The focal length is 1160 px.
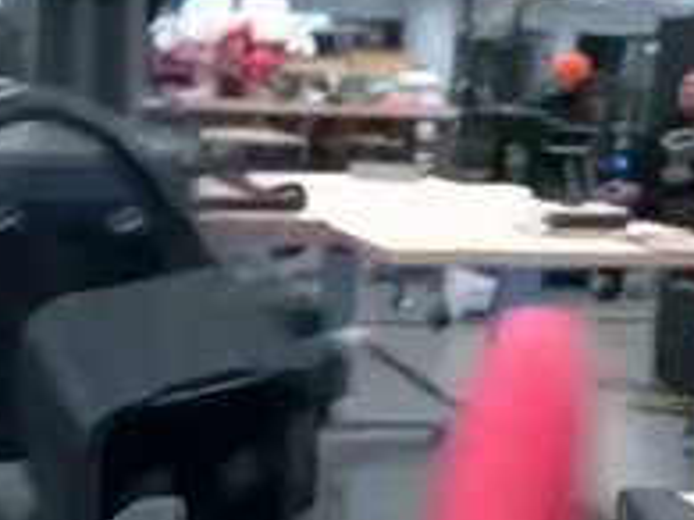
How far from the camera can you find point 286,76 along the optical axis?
202.04 inches

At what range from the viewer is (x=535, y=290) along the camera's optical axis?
2324 mm

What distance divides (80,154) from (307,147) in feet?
15.773

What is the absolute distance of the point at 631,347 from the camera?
4.101m

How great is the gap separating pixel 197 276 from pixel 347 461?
3090 mm

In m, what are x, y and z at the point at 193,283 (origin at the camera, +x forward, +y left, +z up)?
(0.218, 0.029, -0.005)

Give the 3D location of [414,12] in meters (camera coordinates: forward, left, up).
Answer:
(5.349, -0.294, 1.105)

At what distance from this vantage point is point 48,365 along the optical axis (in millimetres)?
202

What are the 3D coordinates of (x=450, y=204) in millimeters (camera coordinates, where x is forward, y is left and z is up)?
(2619, -226, 118)

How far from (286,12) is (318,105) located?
19.51 inches

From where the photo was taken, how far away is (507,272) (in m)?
2.033

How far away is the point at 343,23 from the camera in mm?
5307

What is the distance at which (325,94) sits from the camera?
202.54 inches

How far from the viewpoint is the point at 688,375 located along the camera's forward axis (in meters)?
3.729

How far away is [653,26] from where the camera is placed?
520.9 cm
